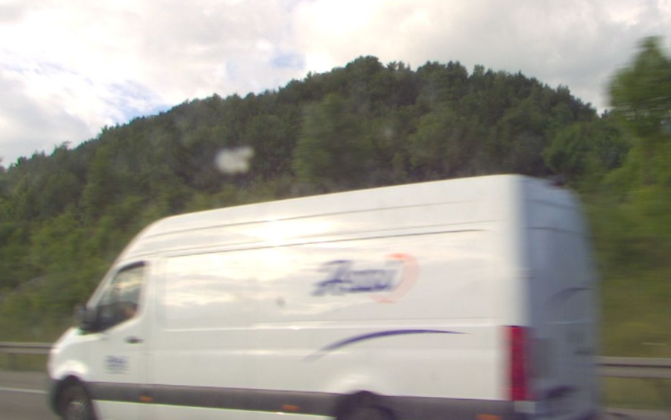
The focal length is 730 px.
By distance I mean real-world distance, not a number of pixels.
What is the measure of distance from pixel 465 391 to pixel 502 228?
130 cm

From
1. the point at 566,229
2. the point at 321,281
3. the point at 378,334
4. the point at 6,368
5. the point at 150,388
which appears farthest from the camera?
the point at 6,368

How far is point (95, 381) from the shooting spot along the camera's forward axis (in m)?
8.87

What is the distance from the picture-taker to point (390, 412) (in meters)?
6.15

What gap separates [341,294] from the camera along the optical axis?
670 centimetres

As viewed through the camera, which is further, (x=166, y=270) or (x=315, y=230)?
(x=166, y=270)

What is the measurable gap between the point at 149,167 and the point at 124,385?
62836 mm

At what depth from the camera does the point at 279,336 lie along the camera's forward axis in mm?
7048

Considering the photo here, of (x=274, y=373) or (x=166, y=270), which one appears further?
(x=166, y=270)

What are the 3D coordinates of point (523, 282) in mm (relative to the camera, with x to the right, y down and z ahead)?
(1477, 539, 5639)

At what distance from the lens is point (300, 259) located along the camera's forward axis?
7.09 meters

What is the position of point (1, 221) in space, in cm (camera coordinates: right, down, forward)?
(-2130, 93, 4990)

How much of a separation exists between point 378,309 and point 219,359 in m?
2.00

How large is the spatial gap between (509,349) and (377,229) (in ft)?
5.44

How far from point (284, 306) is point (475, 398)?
2.22 m

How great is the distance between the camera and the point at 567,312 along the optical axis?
17.6ft

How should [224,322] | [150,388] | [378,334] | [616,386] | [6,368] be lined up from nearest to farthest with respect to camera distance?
[616,386] → [378,334] → [224,322] → [150,388] → [6,368]

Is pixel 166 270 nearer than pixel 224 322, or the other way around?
pixel 224 322

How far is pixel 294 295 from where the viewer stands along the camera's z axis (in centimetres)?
706

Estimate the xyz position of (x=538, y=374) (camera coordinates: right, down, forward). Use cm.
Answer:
(156, 120, 541)

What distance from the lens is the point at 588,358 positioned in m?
5.19

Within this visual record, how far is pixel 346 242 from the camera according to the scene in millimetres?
6789

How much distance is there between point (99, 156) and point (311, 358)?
42667 millimetres
